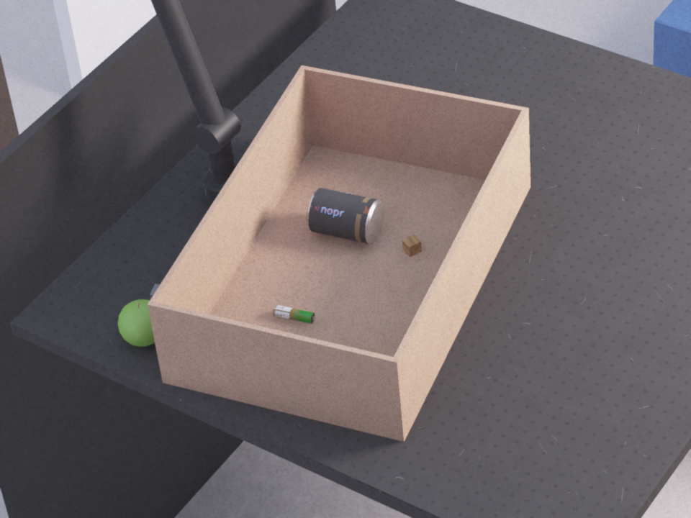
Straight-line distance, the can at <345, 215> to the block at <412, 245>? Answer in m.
Roughly 0.12 m.
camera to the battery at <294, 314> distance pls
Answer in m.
Roughly 3.40 m.
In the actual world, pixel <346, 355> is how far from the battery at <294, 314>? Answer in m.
Roughly 0.29 m.
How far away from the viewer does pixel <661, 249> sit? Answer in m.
Roughly 3.47 m.
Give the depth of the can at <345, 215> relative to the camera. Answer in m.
Roughly 3.49 m.
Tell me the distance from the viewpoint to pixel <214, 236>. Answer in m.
Roughly 3.39 m.
